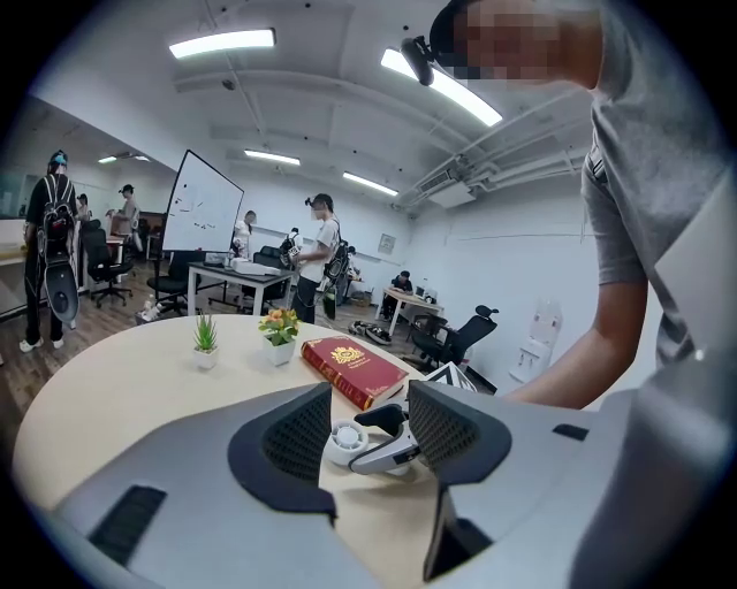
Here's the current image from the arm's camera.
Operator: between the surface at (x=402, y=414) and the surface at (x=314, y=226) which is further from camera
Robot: surface at (x=314, y=226)
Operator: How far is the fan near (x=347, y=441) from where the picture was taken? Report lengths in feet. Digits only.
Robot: 0.7
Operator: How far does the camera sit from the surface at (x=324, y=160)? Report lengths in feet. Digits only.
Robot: 10.9
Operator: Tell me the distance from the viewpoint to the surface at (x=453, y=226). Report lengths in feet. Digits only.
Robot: 11.0
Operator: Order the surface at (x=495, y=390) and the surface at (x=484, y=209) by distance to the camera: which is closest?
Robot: surface at (x=495, y=390)
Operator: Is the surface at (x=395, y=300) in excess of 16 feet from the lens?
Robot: No
